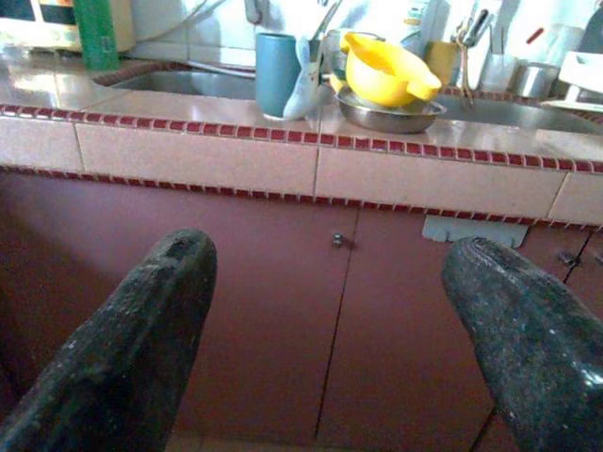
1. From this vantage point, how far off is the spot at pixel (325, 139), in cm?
approximately 43.0 cm
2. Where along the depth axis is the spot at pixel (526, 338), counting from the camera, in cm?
approximately 6.9 cm
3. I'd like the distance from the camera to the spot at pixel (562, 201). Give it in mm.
approximately 439 mm
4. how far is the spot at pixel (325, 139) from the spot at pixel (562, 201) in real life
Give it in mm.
approximately 285 mm
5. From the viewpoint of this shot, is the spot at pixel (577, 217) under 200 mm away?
no
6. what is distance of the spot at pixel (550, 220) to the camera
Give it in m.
approximately 0.453 m
